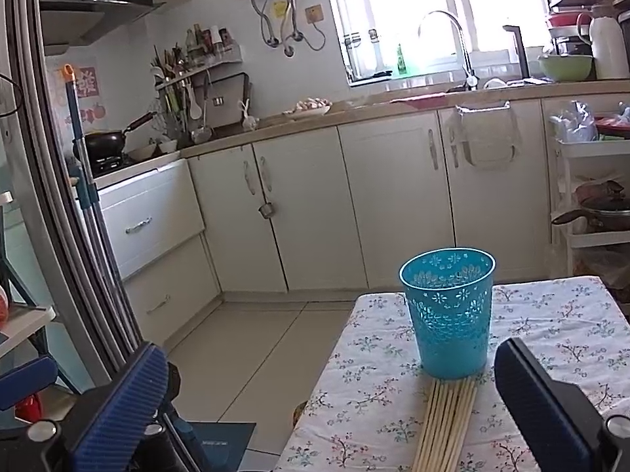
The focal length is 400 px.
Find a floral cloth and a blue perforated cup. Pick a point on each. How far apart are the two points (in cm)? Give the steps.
Floral cloth: at (354, 437), depth ≈ 46.1 cm
Blue perforated cup: at (460, 295), depth ≈ 47.6 cm
Gap in the image plane ≈ 22.1 cm
Depth gap = 47.6 − 46.1 = 1.5 cm
Distance = √(gap in the image plane² + depth gap²) = √(22.1² + 1.5²) = 22.2 cm
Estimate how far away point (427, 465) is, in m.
0.390
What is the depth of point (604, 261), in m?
1.114
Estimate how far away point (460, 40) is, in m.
1.563
